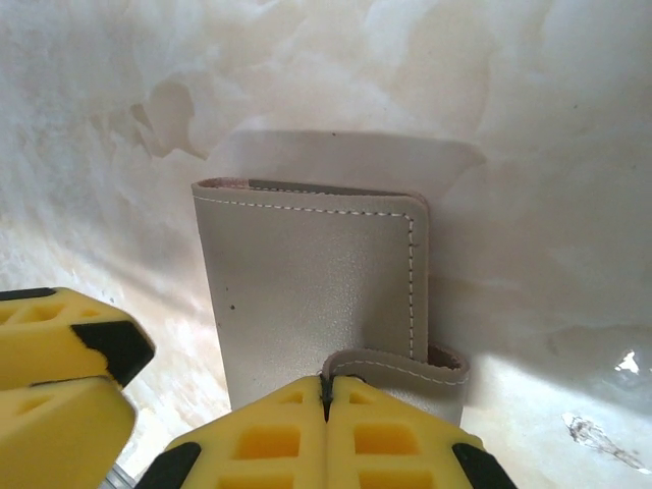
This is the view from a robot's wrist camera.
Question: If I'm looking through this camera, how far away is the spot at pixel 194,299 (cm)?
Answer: ~17.5 centimetres.

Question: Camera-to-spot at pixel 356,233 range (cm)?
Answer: ~9.2 centimetres.

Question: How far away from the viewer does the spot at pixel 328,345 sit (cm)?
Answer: ~10.8 centimetres.

